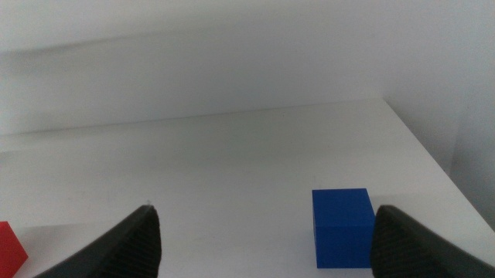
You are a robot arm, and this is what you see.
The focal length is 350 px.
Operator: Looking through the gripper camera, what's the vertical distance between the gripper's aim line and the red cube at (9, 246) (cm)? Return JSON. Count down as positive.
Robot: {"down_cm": 14.8}
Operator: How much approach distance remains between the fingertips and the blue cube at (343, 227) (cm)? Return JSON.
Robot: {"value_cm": 14.5}
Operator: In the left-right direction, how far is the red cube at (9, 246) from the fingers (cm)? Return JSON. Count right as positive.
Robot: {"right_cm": -24.1}
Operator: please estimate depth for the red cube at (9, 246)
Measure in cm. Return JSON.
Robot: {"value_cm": 34.3}
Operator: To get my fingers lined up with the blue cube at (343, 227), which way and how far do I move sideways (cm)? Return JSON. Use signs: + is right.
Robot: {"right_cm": 7.2}
